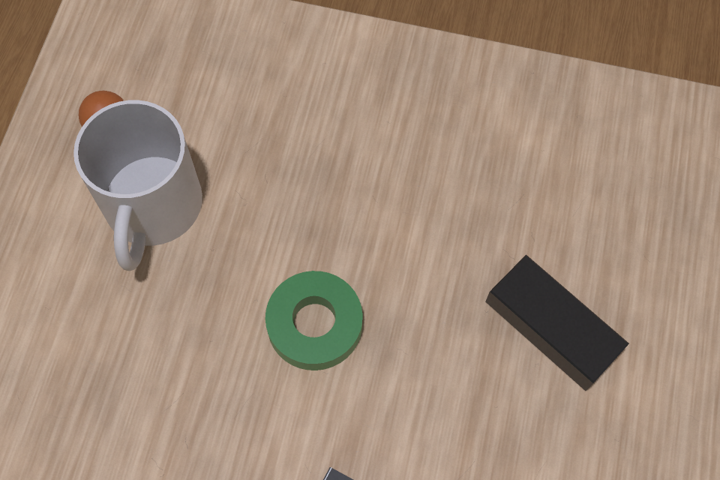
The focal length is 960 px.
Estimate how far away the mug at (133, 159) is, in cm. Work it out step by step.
True size ≈ 11.3 cm
Endpoints: (110, 105), (169, 240)
Apparent size = sqrt((169 - 110)^2 + (240 - 105)^2) = 147 px
Distance = focal length * true size / apparent size = 960 * 11.3 / 147 = 73.8 cm
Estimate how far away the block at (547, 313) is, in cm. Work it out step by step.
True size ≈ 9.8 cm
Endpoints: (505, 276), (607, 367)
Apparent size = sqrt((607 - 505)^2 + (367 - 276)^2) = 137 px
Distance = focal length * true size / apparent size = 960 * 9.8 / 137 = 68.7 cm
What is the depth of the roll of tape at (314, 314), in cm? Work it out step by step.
True size ≈ 7.5 cm
Endpoints: (314, 271), (314, 370)
Apparent size = 370 - 271 = 99 px
Distance = focal length * true size / apparent size = 960 * 7.5 / 99 = 72.7 cm
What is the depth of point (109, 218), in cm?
72.1
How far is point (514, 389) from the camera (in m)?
0.710
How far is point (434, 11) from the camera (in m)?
1.892
